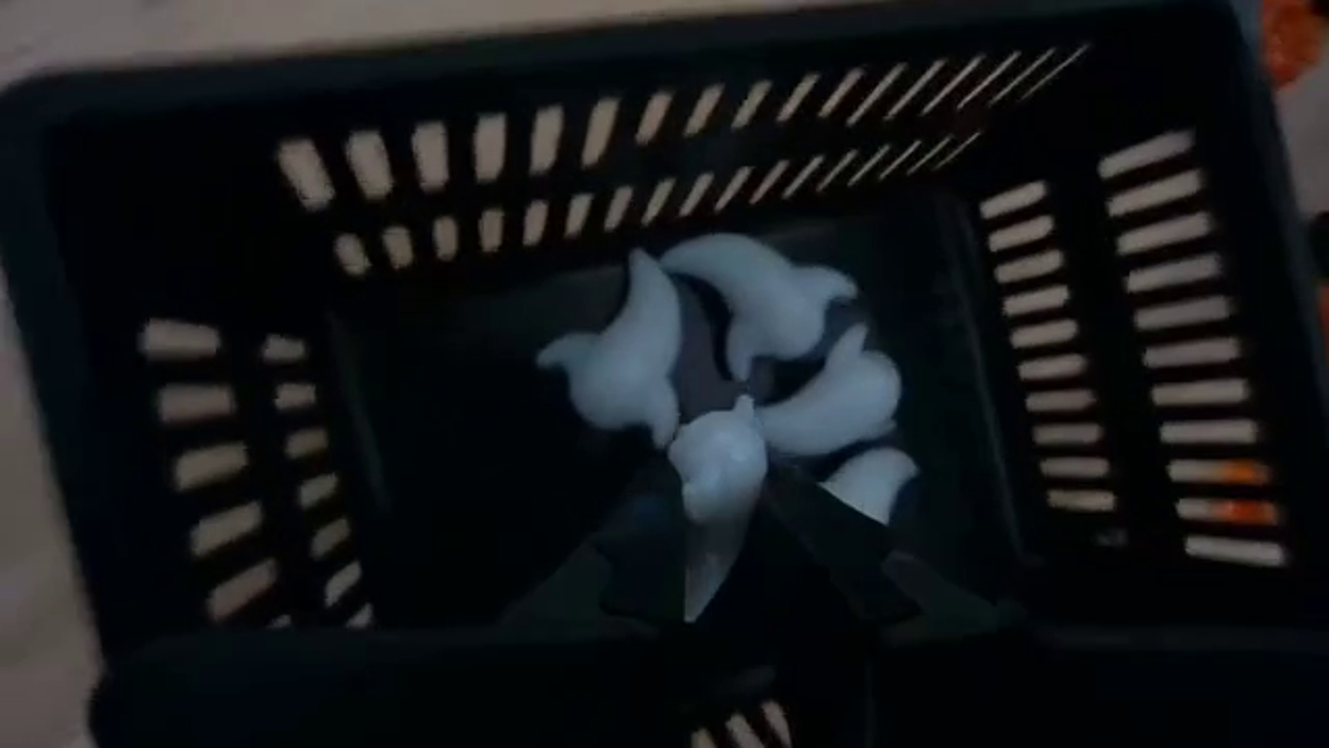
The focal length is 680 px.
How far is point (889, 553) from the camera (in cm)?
7.3
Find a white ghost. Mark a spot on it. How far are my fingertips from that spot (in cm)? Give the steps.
Where the fingertips would meet: at (731, 498), depth ≈ 11.0 cm
White ghost: at (777, 294), depth ≈ 11.6 cm
Forward = object depth − fingertip depth = 11.6 − 11.0 = 0.6 cm
Right of the fingertips ≈ 0.9 cm
Down from the fingertips ≈ -3.4 cm
Total distance = √(forward² + right² + down²) = √(0.6² + 0.9² + (-3.4)²) = 3.6 cm
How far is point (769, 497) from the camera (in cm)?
9.3
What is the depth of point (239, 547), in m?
0.069
